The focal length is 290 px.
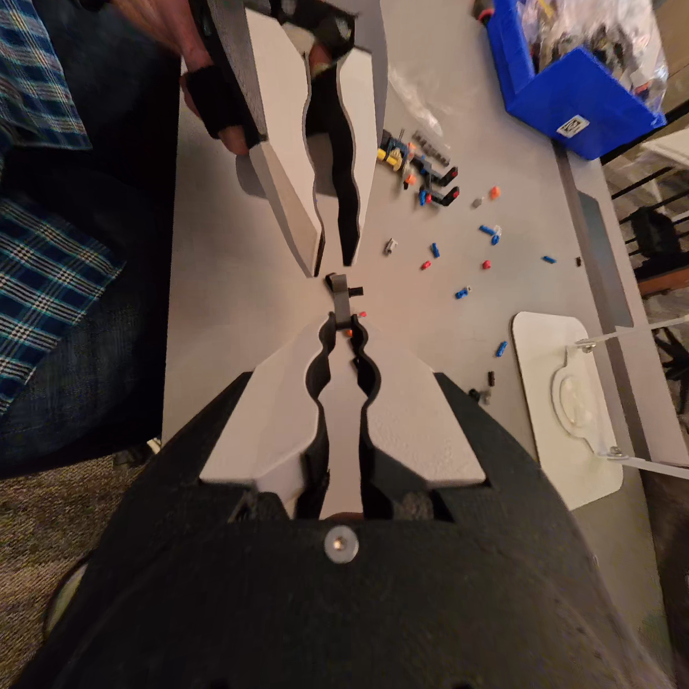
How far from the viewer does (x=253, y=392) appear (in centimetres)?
8.6

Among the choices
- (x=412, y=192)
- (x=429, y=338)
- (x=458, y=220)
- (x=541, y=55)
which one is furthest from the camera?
(x=541, y=55)

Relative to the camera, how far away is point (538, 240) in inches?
16.55

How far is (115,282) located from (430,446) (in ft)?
0.76

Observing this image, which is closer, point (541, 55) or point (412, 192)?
point (412, 192)

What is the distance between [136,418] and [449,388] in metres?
0.25

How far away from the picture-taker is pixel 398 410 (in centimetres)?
8.1

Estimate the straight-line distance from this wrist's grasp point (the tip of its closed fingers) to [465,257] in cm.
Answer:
24.8

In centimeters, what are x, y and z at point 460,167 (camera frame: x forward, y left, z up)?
(37.3, -14.9, 22.8)

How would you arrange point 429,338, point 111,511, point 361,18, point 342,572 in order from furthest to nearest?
point 111,511 > point 429,338 > point 361,18 > point 342,572

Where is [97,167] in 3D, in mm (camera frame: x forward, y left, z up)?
(246, 210, 150)

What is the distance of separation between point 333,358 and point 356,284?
7.3 cm

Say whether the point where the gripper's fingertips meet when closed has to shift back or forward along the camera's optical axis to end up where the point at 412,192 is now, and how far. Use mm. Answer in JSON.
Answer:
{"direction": "forward", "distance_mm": 169}

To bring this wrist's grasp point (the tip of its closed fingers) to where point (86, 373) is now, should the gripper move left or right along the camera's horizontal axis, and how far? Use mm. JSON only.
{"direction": "left", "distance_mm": 167}

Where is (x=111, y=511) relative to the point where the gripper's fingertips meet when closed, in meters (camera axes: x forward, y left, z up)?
(0.523, 0.545, -0.405)

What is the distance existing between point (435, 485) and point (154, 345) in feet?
0.72

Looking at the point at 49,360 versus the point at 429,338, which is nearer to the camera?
the point at 49,360

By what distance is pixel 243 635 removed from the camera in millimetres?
40

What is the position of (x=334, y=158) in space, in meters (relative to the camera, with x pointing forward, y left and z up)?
(0.159, 0.006, 0.102)

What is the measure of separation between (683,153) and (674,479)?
38.4cm

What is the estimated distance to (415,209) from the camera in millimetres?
317

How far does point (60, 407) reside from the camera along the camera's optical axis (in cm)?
18.0

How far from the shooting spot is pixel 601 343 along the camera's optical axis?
1.426ft

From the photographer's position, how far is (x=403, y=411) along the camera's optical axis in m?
0.08

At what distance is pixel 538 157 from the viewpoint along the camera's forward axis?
481 mm

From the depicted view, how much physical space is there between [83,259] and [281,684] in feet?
0.79

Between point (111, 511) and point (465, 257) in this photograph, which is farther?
point (111, 511)
